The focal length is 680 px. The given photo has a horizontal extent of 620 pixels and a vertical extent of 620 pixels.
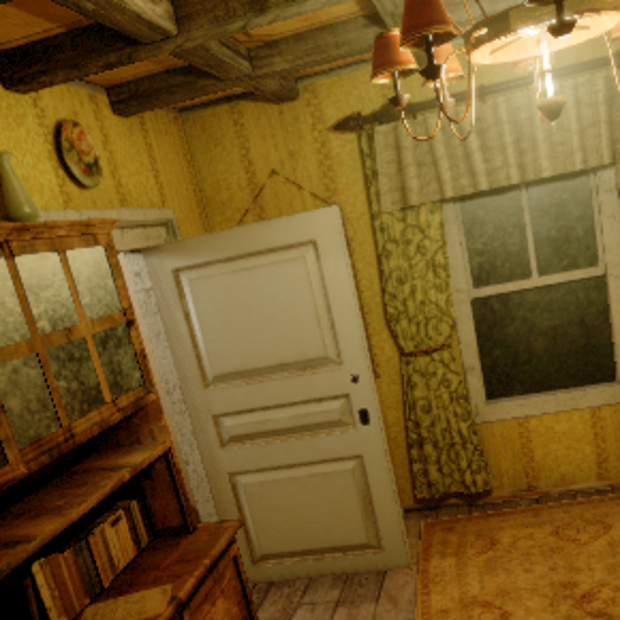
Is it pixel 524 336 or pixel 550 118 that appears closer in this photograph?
pixel 550 118

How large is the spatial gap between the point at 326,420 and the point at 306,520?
65 centimetres

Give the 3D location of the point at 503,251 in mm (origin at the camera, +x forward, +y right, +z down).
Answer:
(4362, 1245, -352)

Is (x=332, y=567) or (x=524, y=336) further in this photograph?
(x=524, y=336)

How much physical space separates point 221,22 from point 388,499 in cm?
248

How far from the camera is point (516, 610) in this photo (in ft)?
10.4

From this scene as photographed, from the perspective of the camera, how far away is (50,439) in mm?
2050

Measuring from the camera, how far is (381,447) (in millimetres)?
3755

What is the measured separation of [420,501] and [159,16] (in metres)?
3.35

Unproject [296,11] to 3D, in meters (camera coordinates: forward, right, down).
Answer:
(2.77, -0.03, -1.08)

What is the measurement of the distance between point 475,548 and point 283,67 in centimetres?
284

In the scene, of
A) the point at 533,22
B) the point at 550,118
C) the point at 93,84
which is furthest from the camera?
the point at 93,84

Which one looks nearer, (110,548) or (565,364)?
(110,548)

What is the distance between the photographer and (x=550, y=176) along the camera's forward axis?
4235 mm

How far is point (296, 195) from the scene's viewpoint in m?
4.56

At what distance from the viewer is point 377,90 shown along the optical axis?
4.34 meters

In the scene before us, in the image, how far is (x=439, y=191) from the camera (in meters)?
4.14

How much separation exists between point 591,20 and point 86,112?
93.3 inches

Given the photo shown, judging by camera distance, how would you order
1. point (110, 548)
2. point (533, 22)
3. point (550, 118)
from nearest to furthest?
1. point (533, 22)
2. point (550, 118)
3. point (110, 548)

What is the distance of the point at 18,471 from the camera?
5.93 ft

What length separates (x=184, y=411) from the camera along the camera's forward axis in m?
4.06

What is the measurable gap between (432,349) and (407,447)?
0.75 m

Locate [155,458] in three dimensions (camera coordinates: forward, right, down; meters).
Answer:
(2.57, -0.57, 0.57)
